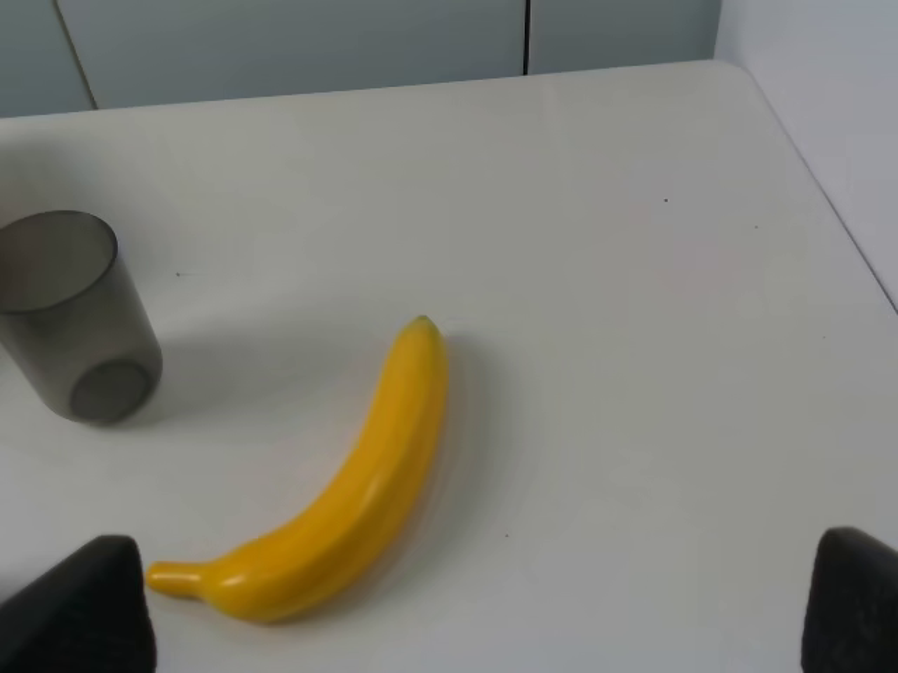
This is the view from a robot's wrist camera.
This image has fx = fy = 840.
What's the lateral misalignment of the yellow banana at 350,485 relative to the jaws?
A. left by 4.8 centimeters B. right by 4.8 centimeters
A.
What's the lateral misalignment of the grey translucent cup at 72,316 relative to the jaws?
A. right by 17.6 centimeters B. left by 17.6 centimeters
B.
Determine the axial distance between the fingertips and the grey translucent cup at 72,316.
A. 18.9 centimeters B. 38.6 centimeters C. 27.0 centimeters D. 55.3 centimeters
C.
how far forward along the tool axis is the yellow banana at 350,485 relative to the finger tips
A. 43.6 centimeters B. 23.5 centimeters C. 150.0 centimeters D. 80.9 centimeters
B.
